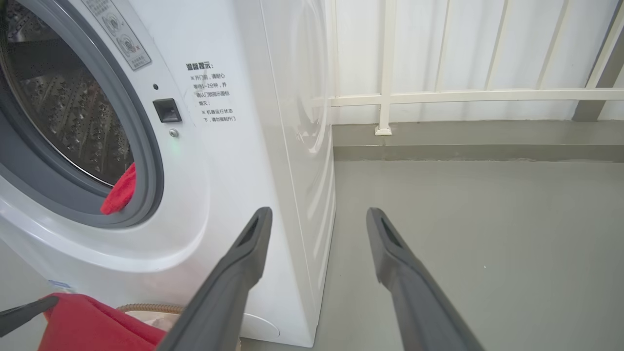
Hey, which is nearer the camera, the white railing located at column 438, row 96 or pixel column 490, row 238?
pixel column 490, row 238
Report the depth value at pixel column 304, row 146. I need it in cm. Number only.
35.9
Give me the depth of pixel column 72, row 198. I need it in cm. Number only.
38.7
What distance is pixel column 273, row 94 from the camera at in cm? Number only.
23.1
